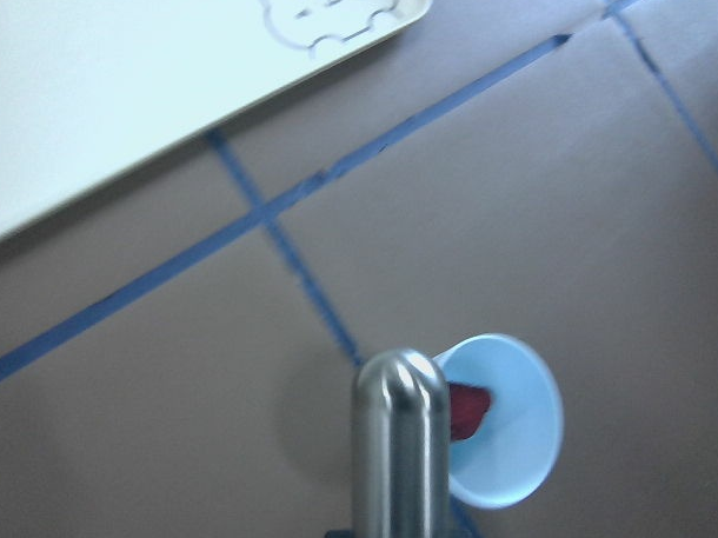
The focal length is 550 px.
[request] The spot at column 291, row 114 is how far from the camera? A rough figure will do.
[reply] 36cm.
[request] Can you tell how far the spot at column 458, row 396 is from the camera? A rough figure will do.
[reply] 31cm.
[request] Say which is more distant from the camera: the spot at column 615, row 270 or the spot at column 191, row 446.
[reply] The spot at column 615, row 270.
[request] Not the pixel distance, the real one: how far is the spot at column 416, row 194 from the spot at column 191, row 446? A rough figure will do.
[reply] 21cm.
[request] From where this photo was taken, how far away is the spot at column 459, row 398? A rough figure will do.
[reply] 31cm.
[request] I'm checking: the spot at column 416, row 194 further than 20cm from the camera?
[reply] Yep.
